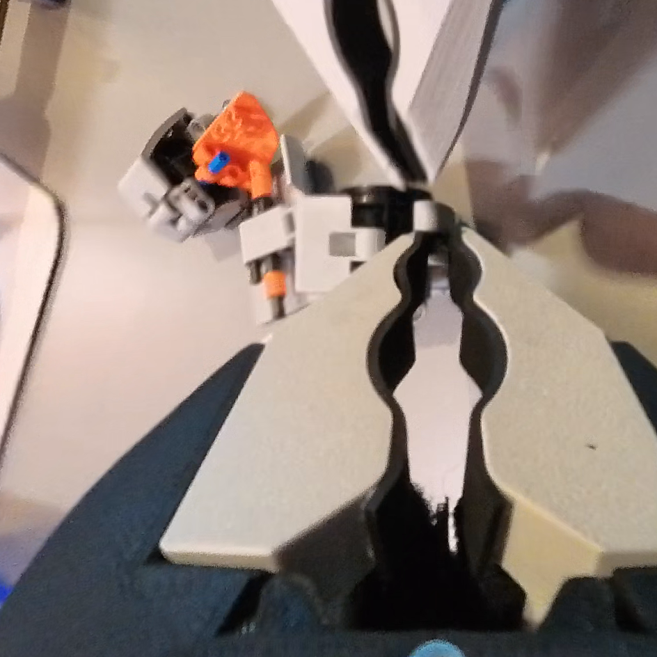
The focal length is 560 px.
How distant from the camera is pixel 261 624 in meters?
0.062

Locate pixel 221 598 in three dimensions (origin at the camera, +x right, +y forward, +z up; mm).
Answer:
(-10, 65, -28)

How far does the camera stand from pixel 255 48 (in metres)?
0.243

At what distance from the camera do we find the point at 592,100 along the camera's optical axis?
0.138 metres

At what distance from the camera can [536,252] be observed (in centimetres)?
14.9

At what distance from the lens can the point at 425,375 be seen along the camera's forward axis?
17.5cm

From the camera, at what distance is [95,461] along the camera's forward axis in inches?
12.39

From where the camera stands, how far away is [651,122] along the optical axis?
0.417ft

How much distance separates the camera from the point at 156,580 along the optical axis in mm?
68

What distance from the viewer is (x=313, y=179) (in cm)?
21.4
